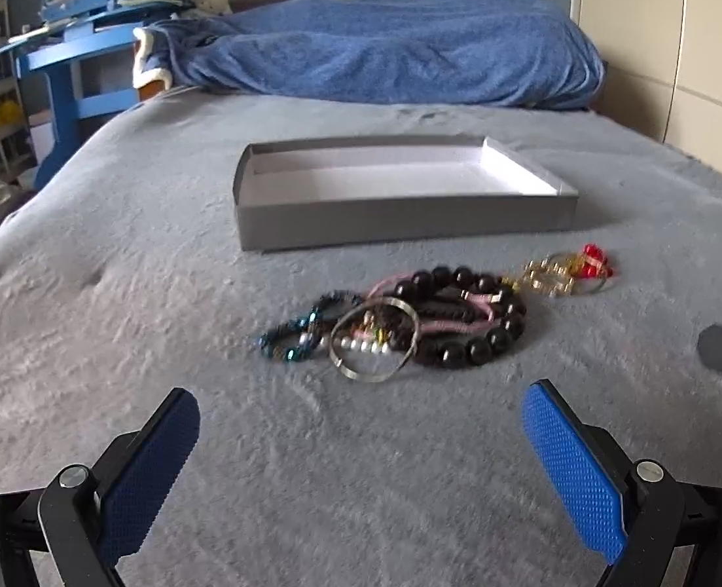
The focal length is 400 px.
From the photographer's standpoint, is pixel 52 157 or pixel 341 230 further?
pixel 52 157

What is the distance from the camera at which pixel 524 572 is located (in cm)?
10.7

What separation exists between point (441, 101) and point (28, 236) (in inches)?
39.87

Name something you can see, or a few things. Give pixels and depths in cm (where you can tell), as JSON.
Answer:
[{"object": "blue blanket", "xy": [395, 48], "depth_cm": 96.5}, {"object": "silver bangle", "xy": [376, 342]}, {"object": "empty grey tray", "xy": [402, 221], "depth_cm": 29.5}, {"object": "dark blue bead bracelet", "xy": [297, 333]}, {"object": "black bead bracelet", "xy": [467, 342]}]

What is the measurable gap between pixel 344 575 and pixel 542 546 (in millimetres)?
72

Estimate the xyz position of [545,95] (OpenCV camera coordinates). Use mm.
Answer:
(525, -556, 958)

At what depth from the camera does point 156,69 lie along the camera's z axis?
85.4 centimetres

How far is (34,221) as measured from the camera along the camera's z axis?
31.2 cm

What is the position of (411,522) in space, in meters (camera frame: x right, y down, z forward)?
(0.018, 0.084, 0.130)

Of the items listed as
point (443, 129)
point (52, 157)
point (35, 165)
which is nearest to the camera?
point (443, 129)

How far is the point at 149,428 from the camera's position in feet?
0.276

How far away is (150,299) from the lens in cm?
24.0

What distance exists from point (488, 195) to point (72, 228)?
1.227ft

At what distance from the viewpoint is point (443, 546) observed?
0.120 meters

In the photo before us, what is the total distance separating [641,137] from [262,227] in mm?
1020

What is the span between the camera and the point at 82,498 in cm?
5.7

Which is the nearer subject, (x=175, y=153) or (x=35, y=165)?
(x=175, y=153)

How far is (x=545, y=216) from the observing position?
320 mm
